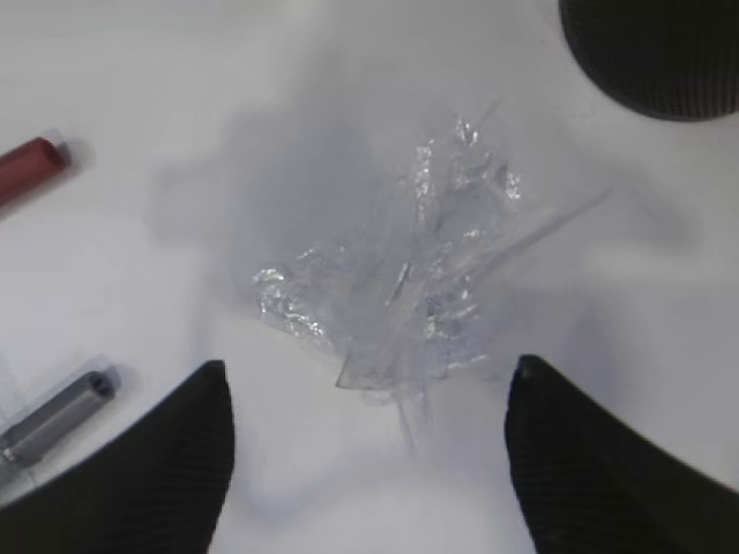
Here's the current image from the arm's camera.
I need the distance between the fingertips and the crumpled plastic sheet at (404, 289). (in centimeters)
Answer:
6.3 cm
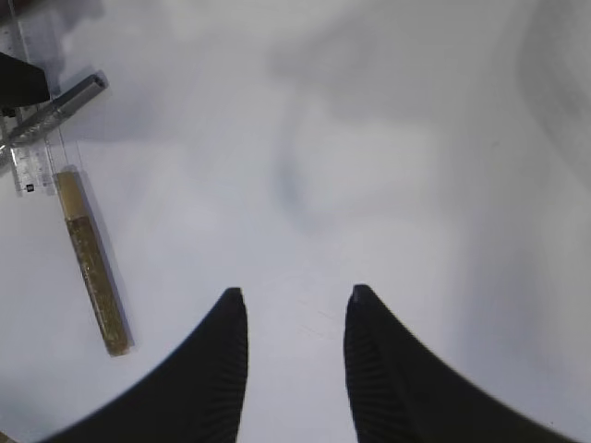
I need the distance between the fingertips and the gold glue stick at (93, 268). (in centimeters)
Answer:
23.1 cm
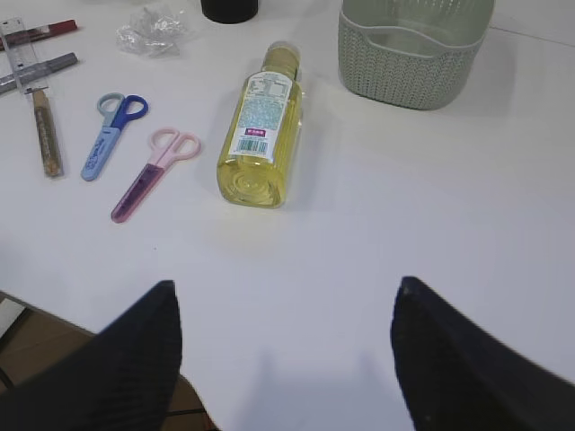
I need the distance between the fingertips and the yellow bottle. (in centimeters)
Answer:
28.8 cm
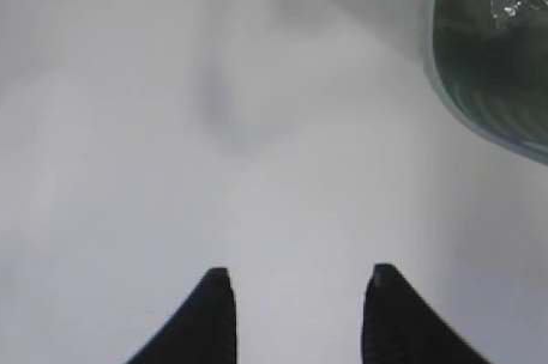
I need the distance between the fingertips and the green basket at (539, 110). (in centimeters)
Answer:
17.3 cm
